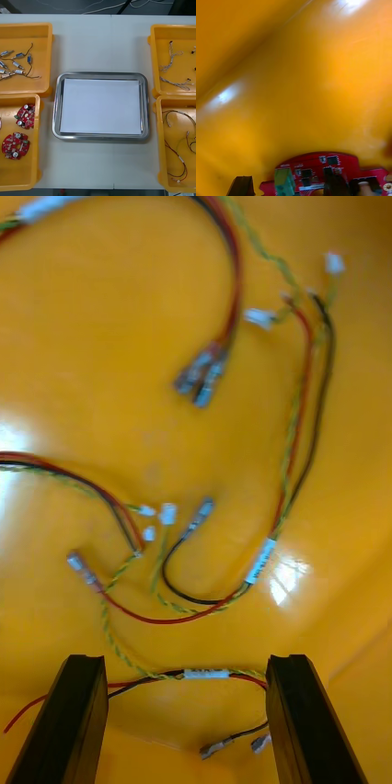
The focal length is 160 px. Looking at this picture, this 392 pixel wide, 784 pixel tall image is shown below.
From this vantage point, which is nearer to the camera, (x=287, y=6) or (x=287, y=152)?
(x=287, y=6)

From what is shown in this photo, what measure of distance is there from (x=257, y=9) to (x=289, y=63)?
0.090 ft

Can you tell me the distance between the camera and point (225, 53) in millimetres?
81

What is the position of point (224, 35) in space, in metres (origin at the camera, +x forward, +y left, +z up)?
(0.078, 0.034, 0.030)

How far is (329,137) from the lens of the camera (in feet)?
0.312

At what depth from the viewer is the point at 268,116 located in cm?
9.3

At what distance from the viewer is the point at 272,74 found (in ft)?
0.273

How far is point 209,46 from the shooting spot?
0.264ft

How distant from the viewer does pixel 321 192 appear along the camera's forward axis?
11.0 cm

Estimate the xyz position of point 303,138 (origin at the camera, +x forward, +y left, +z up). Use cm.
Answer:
(9.7, -0.6, -2.5)

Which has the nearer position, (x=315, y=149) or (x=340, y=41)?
(x=340, y=41)

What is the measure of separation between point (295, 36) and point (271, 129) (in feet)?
0.179

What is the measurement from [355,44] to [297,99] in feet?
0.126

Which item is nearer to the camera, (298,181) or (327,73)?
(327,73)

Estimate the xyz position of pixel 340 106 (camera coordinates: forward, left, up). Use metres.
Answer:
(0.087, -0.025, -0.005)

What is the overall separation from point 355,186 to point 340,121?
44mm

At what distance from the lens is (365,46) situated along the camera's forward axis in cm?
7.4

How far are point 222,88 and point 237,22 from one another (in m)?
0.035

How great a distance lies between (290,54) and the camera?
3.08 inches

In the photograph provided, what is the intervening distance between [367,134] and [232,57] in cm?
8.5

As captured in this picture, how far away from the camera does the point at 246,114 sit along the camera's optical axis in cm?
9.4
